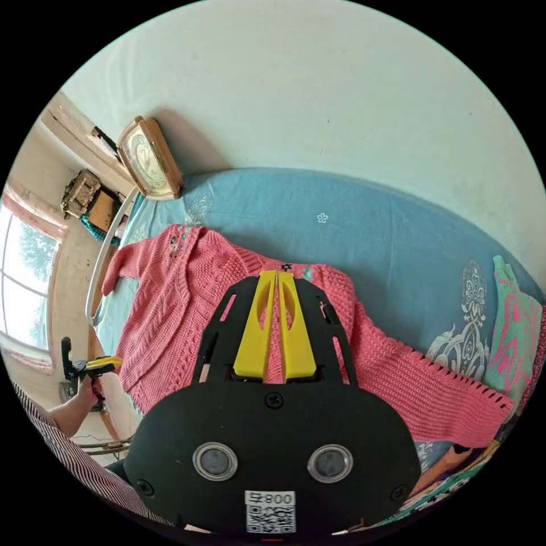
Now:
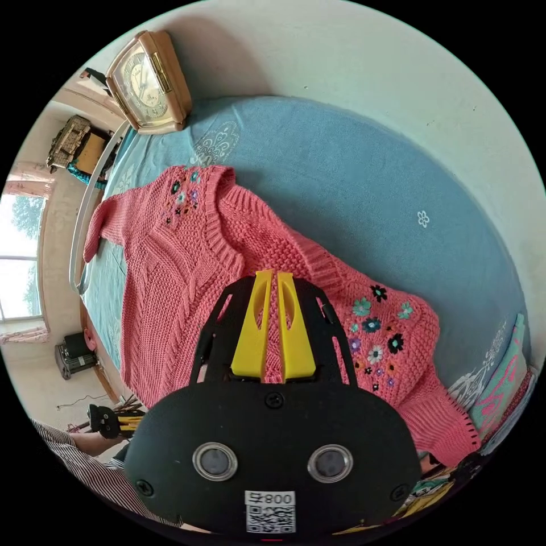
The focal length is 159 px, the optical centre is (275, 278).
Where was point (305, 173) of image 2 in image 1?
[246, 216]
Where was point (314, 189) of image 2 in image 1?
[251, 223]
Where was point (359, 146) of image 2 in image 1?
[277, 190]
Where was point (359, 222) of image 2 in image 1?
[277, 234]
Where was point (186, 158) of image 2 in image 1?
[182, 218]
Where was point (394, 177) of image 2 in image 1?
[299, 200]
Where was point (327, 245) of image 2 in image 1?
[259, 252]
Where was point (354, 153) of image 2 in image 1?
[274, 195]
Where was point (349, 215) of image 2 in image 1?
[271, 232]
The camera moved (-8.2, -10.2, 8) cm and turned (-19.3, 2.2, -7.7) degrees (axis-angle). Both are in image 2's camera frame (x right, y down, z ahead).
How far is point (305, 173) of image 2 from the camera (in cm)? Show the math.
Match in image 1: (246, 216)
Lens distortion: too large to triangulate
Estimated depth ≈ 16.5 cm
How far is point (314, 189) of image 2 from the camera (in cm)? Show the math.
Match in image 1: (251, 223)
Lens distortion: too large to triangulate
Estimated depth ≈ 16.4 cm
